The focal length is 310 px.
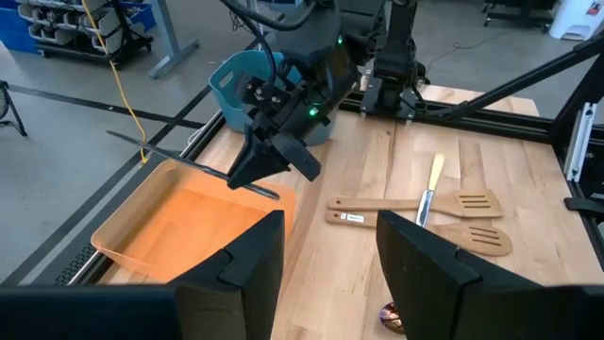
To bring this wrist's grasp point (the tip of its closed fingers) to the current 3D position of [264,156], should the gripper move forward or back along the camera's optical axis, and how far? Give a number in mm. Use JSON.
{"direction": "forward", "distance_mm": 259}

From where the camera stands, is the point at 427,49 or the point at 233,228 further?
the point at 427,49

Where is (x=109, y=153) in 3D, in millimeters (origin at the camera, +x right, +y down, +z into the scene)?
(-1241, -122, 1922)

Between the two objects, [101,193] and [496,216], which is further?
[101,193]

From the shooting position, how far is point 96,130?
82.06 inches

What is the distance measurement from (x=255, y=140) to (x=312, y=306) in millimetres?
244

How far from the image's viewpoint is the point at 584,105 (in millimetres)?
589

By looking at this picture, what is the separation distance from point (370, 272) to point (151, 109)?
227.9cm

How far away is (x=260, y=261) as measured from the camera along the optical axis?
7.0 centimetres

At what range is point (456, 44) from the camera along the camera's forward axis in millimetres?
3047

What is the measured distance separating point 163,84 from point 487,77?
2729 millimetres

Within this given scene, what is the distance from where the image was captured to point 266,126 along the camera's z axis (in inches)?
14.45

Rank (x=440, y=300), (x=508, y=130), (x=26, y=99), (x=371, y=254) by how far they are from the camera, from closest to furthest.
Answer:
(x=440, y=300)
(x=371, y=254)
(x=508, y=130)
(x=26, y=99)

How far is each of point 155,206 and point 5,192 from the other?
6.039 feet

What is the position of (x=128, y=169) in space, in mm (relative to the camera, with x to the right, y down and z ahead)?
(-1052, -19, 1818)

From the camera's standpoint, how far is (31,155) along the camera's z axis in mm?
1917

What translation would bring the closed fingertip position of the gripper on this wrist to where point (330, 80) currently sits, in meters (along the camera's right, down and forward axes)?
(0.019, -0.123, 0.234)

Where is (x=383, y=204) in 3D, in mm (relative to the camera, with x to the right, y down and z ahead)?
(142, 57, 549)

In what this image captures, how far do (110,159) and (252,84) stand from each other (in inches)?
76.30

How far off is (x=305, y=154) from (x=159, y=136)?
6.553 feet

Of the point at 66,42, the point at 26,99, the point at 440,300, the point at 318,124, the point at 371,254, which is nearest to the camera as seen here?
the point at 440,300

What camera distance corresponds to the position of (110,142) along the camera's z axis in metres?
2.004

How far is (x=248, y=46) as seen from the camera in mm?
3018

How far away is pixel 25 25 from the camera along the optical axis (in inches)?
106.02

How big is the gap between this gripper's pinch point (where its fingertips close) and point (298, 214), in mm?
432

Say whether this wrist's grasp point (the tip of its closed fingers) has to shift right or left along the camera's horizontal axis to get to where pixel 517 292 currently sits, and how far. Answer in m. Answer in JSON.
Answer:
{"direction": "right", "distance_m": 0.022}
